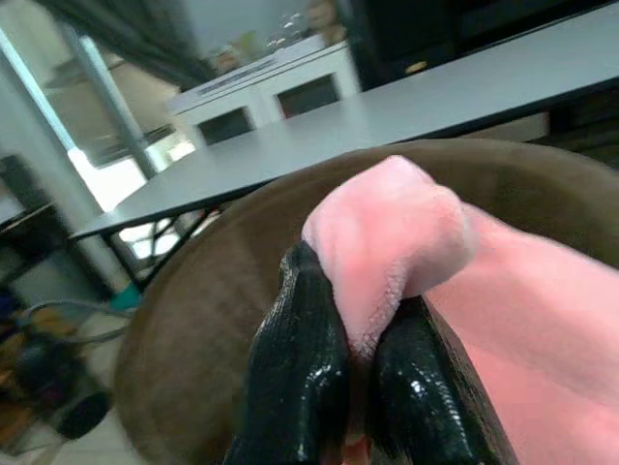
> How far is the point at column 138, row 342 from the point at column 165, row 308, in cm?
The point at column 165, row 308 lies at a distance from the point at column 138, row 342 of about 6.6 centimetres.
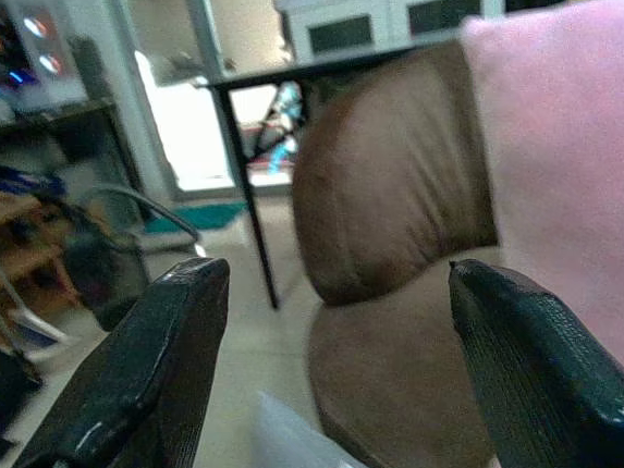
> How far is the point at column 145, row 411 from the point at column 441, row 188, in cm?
The point at column 441, row 188 lies at a distance from the point at column 145, row 411 of about 71.4 centimetres.
